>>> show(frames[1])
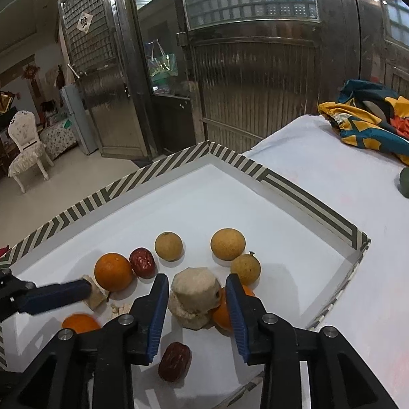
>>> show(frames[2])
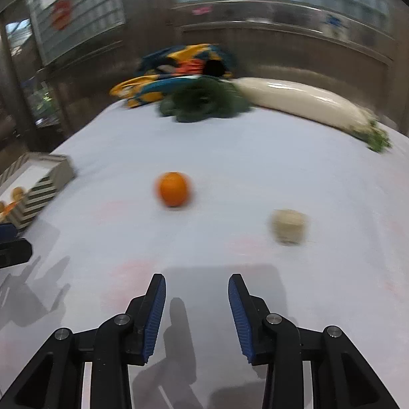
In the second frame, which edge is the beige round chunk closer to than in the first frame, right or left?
right
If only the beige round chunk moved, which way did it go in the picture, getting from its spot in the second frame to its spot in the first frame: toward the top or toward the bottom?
toward the bottom
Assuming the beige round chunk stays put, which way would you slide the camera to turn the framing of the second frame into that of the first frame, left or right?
right
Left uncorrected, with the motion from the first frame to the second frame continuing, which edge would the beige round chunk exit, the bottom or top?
top
